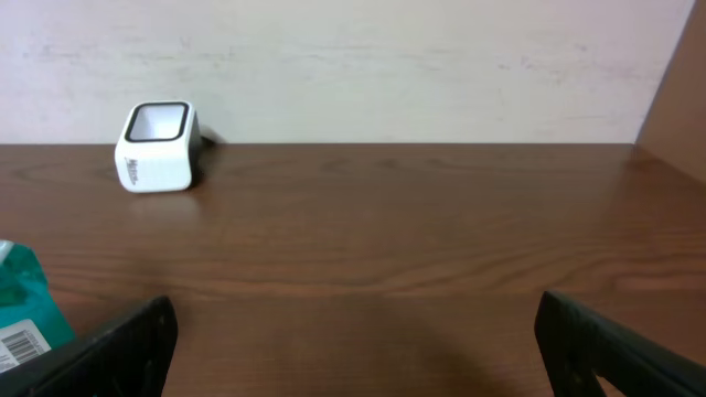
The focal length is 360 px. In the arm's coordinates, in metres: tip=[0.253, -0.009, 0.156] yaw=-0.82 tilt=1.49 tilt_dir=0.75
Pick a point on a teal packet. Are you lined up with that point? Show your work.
Teal packet: at (35, 330)
Spot straight below the gripper: below the image
Error right in the image ≈ -0.164 m
Error up in the image ≈ 0.060 m
Image right, in the arm's axes = (cos(yaw), sin(yaw)) = (cos(-0.82), sin(-0.82)) = (0.682, -0.731)
Image up, in the arm's axes = (-sin(yaw), cos(yaw)) = (0.731, 0.682)
Move = error right · image right + error up · image up = -0.164 · (0.682, -0.731) + 0.060 · (0.731, 0.682) = (-0.068, 0.161) m
Target = tip + move = (0.253, -0.009) + (-0.068, 0.161) = (0.185, 0.152) m
Length of the move = √((-0.068)² + 0.161²) = 0.175 m
Lined up (within 0.02 m)? 0.175 ≥ 0.02, so no
